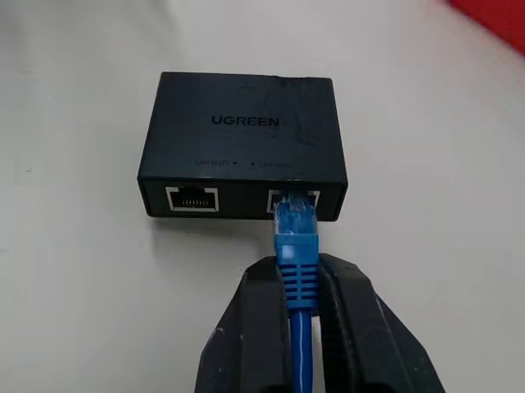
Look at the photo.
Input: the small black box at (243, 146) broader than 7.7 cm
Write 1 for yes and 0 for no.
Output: 0
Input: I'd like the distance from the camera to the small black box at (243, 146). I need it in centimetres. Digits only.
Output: 10.7
